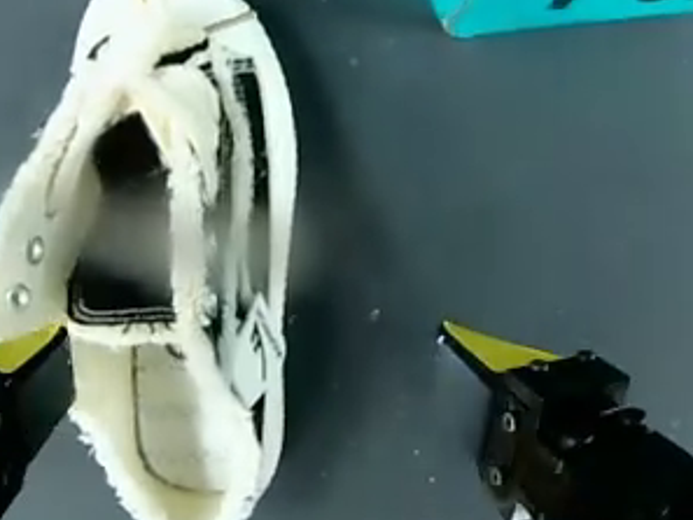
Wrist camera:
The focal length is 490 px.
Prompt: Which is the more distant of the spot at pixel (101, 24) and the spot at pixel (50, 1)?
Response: spot at pixel (50, 1)

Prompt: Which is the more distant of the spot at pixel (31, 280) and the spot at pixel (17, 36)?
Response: spot at pixel (17, 36)

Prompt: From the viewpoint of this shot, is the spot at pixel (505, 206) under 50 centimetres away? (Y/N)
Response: Y

